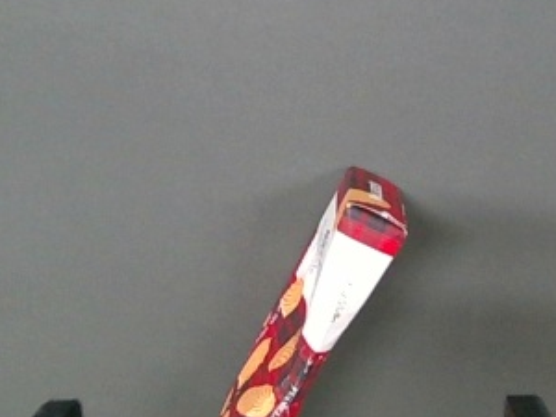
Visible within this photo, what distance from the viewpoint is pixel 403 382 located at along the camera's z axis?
1.861 feet

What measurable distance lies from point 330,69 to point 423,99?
7.0 cm

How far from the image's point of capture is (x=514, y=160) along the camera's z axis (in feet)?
1.68

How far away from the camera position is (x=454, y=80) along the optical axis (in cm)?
50.4

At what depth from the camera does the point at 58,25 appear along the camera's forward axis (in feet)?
1.75

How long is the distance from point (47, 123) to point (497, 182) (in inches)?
13.36

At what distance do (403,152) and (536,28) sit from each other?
12.9 centimetres

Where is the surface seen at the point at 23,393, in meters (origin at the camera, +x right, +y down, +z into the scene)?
(-0.207, 0.151, 0.615)

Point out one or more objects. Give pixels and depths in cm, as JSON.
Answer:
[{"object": "box", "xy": [306, 328], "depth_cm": 45.5}]

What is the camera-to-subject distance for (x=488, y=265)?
21.04 inches

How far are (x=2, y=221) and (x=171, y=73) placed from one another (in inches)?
7.08

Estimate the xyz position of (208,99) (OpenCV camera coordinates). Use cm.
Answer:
(-5.0, -8.1, 53.3)

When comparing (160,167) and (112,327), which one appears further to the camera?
(112,327)

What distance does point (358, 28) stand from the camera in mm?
505

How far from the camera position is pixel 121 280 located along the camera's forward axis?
0.58m

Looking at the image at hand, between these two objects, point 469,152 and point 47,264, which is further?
point 47,264

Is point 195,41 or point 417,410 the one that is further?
point 417,410

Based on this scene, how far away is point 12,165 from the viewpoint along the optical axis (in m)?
0.57
